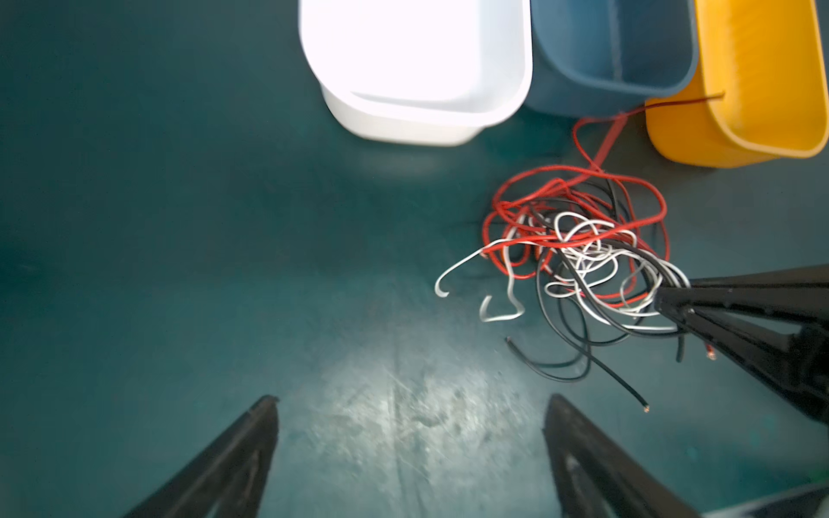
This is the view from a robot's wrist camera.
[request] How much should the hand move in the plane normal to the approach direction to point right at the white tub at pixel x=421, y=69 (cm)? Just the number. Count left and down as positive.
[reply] -1.5, -10.6
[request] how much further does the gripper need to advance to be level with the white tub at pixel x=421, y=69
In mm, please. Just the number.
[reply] 245
